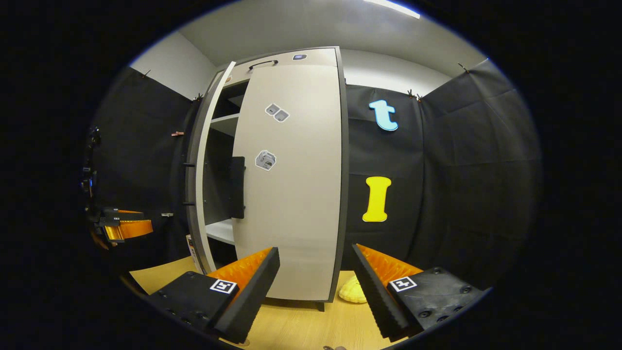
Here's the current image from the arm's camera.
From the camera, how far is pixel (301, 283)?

0.330 m

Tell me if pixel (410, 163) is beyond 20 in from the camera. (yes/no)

yes

